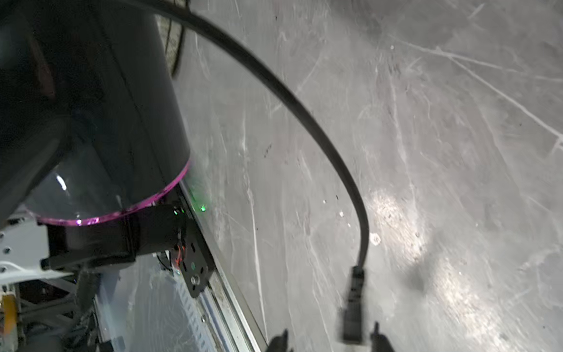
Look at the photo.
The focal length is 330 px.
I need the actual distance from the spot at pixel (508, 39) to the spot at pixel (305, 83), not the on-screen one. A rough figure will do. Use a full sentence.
The real-world distance between the spot at pixel (508, 39) and the spot at pixel (305, 83) is approximately 17 centimetres.
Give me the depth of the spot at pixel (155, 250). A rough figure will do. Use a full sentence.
The camera is separated from the spot at pixel (155, 250) by 48 centimetres.
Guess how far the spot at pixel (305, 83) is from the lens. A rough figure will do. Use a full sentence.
As far as I can tell, the spot at pixel (305, 83) is 30 centimetres from the camera.
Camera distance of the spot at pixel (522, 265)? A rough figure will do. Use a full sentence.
The range from the camera to the spot at pixel (522, 265) is 17 centimetres.
